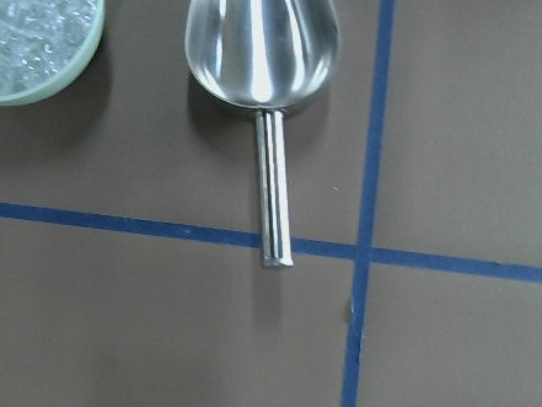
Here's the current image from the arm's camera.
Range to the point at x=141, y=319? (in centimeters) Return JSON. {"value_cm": 37.1}
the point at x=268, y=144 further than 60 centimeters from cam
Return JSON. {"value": false}
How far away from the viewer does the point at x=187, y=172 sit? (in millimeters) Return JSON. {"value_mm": 387}
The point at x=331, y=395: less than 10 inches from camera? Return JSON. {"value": false}
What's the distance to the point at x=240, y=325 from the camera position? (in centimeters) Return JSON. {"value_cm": 37.3}
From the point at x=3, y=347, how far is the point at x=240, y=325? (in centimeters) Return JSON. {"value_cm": 15.9}
